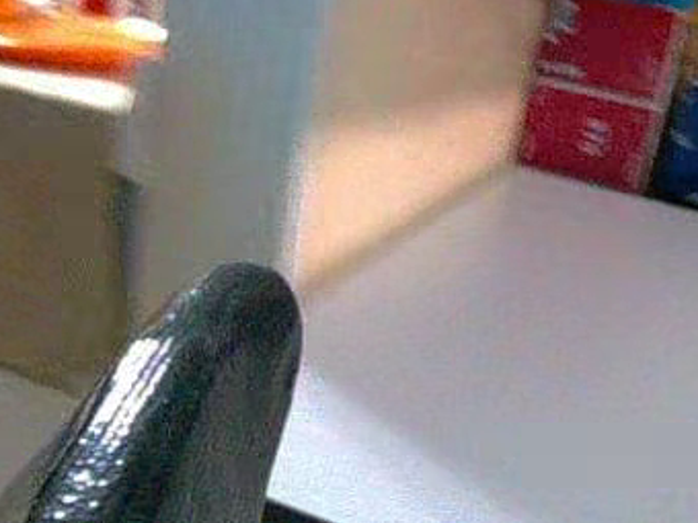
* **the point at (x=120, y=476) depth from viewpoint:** 6 centimetres
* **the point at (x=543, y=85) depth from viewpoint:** 93 centimetres
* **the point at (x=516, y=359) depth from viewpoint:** 42 centimetres
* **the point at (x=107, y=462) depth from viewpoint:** 7 centimetres
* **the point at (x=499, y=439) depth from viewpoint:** 35 centimetres
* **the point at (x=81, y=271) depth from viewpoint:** 50 centimetres
